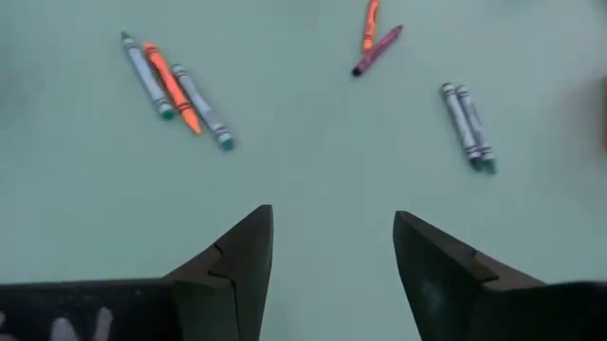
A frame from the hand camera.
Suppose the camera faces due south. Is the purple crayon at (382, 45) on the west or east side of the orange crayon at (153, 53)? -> West
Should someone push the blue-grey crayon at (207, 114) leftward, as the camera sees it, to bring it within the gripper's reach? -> No
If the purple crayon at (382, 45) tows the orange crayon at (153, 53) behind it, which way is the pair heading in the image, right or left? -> Right
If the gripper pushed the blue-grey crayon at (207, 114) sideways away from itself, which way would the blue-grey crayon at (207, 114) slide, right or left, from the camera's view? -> Left
